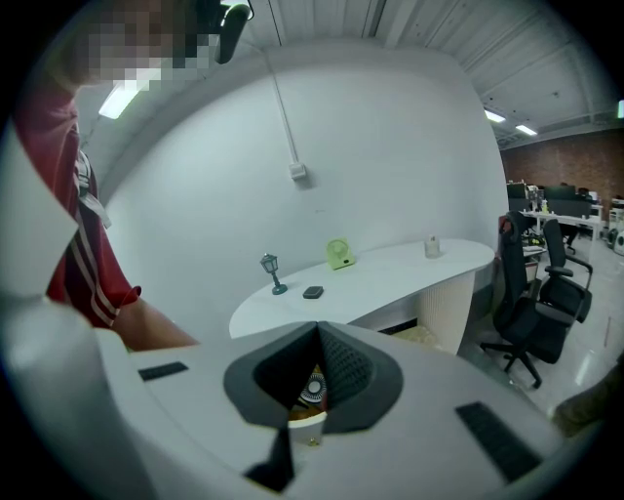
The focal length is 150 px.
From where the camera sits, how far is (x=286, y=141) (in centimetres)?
80.0

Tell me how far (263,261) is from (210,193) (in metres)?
0.73

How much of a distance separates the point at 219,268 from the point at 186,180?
74.6 centimetres

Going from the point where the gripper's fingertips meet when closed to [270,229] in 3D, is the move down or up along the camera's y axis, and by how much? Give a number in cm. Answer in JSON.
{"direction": "up", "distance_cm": 17.7}

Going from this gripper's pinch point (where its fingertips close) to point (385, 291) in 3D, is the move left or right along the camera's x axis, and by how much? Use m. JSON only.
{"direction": "right", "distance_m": 0.245}

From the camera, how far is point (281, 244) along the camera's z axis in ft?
3.08

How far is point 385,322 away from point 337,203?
0.90m

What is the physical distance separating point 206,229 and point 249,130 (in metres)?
0.76

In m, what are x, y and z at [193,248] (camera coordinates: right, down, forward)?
(-0.978, -0.004, 0.968)

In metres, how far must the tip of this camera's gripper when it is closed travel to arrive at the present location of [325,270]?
0.71

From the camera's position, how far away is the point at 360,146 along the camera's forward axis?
80.0 centimetres

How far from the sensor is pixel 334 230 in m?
0.92

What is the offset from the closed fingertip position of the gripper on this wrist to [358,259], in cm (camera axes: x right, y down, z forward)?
(25.4, 0.7, 74.4)

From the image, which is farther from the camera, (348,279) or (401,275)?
(348,279)

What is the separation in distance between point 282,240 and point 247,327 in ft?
1.91

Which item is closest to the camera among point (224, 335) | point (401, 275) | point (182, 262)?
point (401, 275)

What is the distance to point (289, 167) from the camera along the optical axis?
2.646 ft

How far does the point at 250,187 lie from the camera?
867 mm

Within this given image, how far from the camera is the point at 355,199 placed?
872mm

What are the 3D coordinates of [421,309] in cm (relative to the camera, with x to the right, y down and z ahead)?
(54.5, 31.1, 63.7)

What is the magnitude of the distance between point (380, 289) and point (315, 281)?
31.9 cm

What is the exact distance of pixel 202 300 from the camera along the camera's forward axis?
1056 mm

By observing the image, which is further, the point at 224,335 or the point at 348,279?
the point at 224,335

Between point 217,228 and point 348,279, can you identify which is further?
point 217,228

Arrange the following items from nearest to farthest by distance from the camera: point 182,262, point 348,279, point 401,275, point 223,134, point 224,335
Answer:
1. point 401,275
2. point 348,279
3. point 223,134
4. point 182,262
5. point 224,335

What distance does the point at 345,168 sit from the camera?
32.79 inches

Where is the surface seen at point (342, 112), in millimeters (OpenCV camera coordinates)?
(170, -892, 750)
